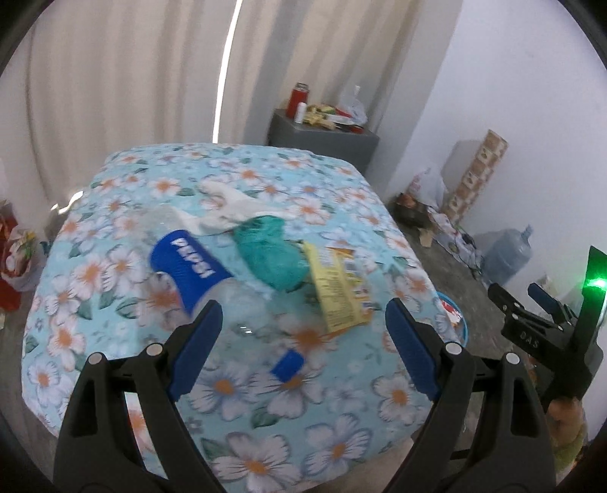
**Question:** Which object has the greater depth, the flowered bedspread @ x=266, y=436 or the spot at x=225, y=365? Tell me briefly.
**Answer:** The spot at x=225, y=365 sits farther back.

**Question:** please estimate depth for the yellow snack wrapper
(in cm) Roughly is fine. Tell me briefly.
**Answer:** Looks like 24 centimetres.

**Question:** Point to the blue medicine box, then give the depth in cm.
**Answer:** I can't see the blue medicine box here.

